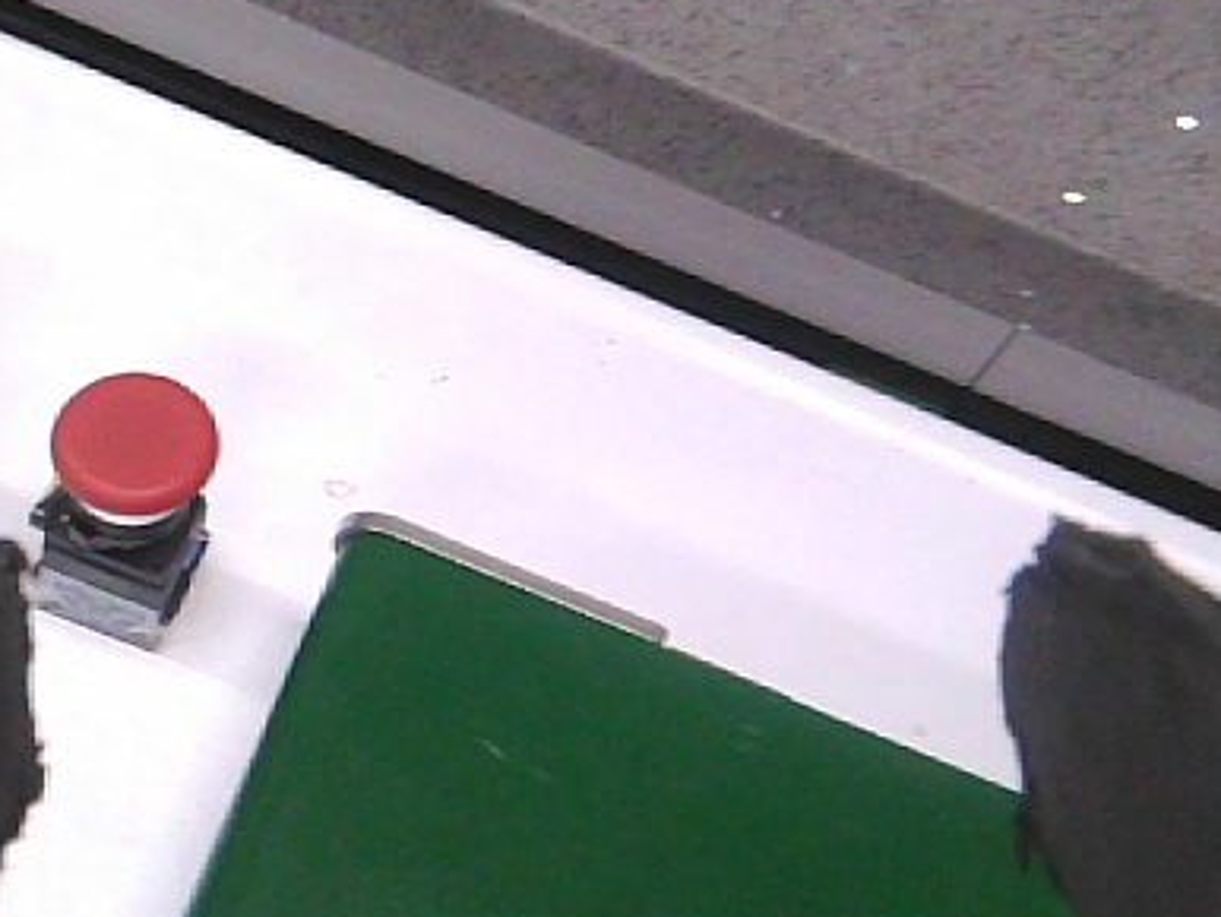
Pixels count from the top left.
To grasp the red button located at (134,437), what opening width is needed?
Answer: Maybe 3.7 centimetres.
